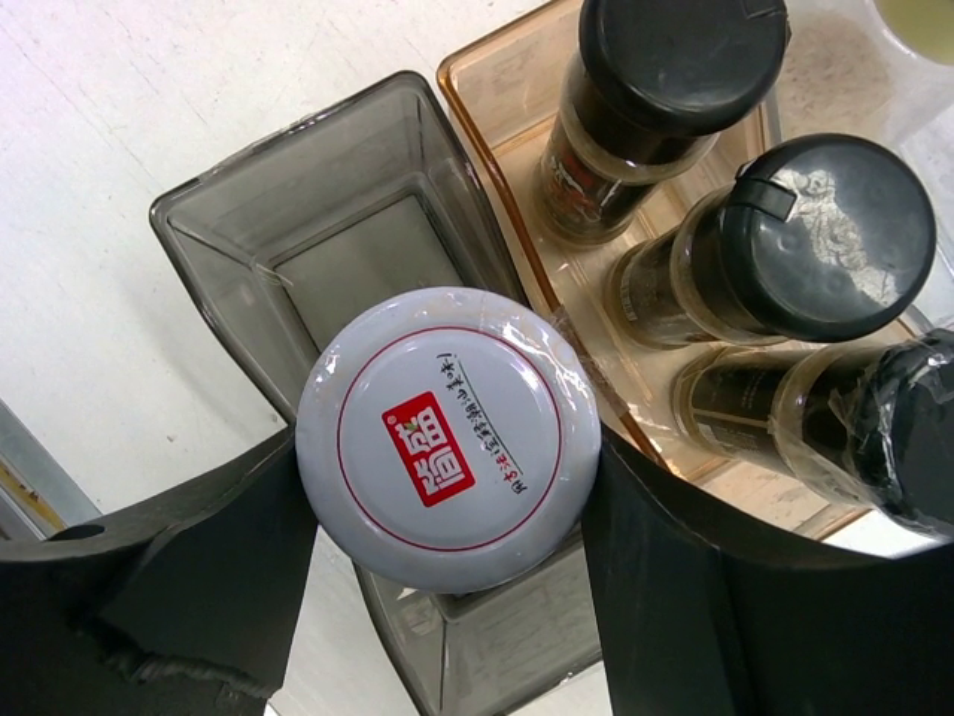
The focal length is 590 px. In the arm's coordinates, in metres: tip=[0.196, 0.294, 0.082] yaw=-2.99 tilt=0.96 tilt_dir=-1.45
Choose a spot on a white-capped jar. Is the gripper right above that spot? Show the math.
White-capped jar: at (449, 440)
Where the gripper would land: (452, 431)
Offset right in the image ≈ 0.000 m
Offset up in the image ≈ 0.000 m
Image right, in the arm's axes = (cos(yaw), sin(yaw)) = (cos(-2.99), sin(-2.99)) = (-0.989, -0.151)
Image up, in the arm's axes = (-sin(yaw), cos(yaw)) = (0.151, -0.989)
Move = offset right * image right + offset up * image up = 0.000 * (-0.989, -0.151) + 0.000 * (0.151, -0.989) = (0.000, 0.000) m
Goal = tip + move = (0.196, 0.294) + (0.000, 0.000) = (0.196, 0.294) m
Distance to move = sqrt(0.000^2 + 0.000^2) = 0.000 m
Lined up (within 0.02 m)? 0.000 < 0.02, so yes
